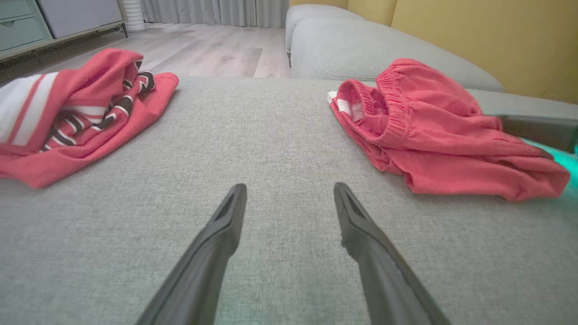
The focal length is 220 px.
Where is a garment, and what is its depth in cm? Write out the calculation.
Location: (433, 135)
Endpoints: (347, 79), (527, 198)
Span in pixels = √((527 - 347)² + (198 - 79)²) = 216 px
Real span ≈ 17.6 cm
Depth = focal length · real span / span in pixels = 220 · 17.6 / 216 = 17.9 cm
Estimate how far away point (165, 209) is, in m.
0.151
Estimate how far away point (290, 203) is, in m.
0.159
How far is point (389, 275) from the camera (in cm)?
6.2
